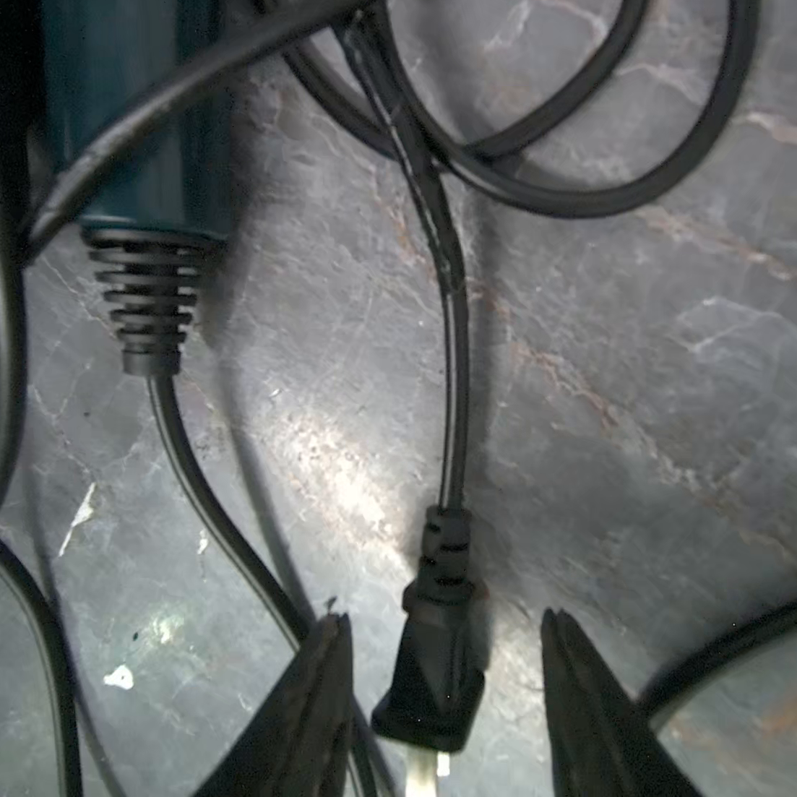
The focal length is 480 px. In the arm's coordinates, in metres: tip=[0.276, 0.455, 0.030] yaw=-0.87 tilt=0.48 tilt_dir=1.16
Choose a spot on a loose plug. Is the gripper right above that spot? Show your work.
Loose plug: at (431, 688)
Where the gripper would land: (449, 637)
Offset right in the picture ≈ -0.003 m
Offset up in the picture ≈ -0.008 m
Picture right, in the arm's axes = (cos(yaw), sin(yaw)) = (cos(-0.87), sin(-0.87)) = (0.645, -0.764)
Picture up, in the arm's axes = (-sin(yaw), cos(yaw)) = (0.764, 0.645)
Move = offset right * picture right + offset up * picture up = -0.003 * (0.645, -0.764) + (-0.008) * (0.764, 0.645) = (-0.008, -0.003) m
New position = tip + move = (0.276, 0.455) + (-0.008, -0.003) = (0.268, 0.452) m
Length of the move = sqrt((-0.008)^2 + (-0.003)^2) = 0.009 m
Lined up (within 0.02 m)? 0.009 < 0.02, so yes
